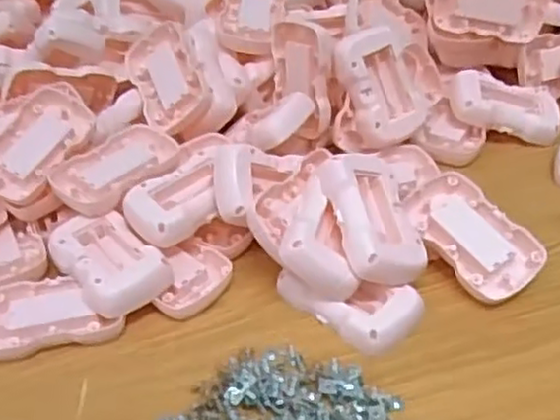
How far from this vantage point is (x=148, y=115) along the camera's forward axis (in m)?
0.548

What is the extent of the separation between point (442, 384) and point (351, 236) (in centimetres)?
9.7

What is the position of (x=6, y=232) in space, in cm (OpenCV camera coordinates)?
(-19.7, 1.6, 49.8)

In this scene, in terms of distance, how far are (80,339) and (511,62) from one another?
1.415 feet

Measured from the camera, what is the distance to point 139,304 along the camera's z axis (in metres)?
0.431

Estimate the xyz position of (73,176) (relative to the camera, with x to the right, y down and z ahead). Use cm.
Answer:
(-14.5, -2.3, 48.8)

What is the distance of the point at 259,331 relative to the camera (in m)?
0.435

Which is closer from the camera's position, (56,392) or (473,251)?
(56,392)

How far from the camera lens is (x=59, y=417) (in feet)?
1.281

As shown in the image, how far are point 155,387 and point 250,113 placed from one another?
25.0 centimetres

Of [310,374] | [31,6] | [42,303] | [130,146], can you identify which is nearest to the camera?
[310,374]

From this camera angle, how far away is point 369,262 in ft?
1.347

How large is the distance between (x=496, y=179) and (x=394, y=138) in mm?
82

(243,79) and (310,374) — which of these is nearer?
(310,374)

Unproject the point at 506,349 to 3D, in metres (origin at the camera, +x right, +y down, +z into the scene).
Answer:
(0.131, 0.081, 0.415)

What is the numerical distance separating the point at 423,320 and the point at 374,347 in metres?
0.041

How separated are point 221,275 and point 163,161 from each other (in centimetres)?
9.9

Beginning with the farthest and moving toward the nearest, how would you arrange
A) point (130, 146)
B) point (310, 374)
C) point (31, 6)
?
point (31, 6) → point (130, 146) → point (310, 374)

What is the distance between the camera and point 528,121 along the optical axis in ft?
1.846

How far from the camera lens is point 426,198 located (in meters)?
0.476

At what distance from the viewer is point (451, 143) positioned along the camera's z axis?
0.561 metres

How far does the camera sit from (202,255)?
46.6cm

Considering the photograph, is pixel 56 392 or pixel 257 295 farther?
pixel 257 295
